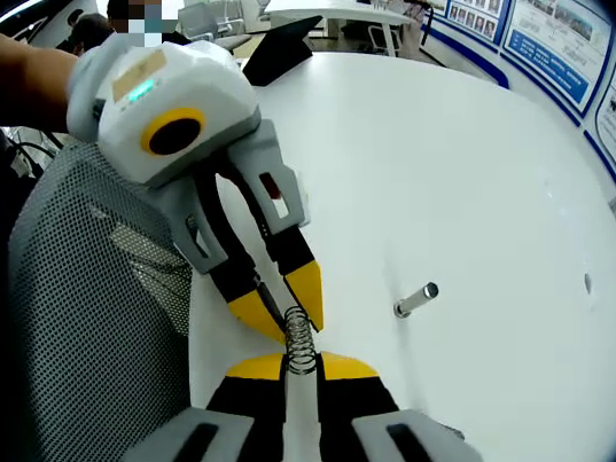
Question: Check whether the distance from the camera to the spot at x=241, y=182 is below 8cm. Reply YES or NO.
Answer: NO.

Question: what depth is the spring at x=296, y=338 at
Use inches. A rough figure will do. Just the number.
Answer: 5

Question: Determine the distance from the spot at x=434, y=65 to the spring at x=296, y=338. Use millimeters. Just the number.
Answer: 785

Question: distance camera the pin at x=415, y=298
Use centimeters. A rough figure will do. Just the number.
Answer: 16

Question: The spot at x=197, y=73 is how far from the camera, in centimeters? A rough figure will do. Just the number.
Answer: 6

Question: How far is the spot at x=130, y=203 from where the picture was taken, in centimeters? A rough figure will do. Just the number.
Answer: 18

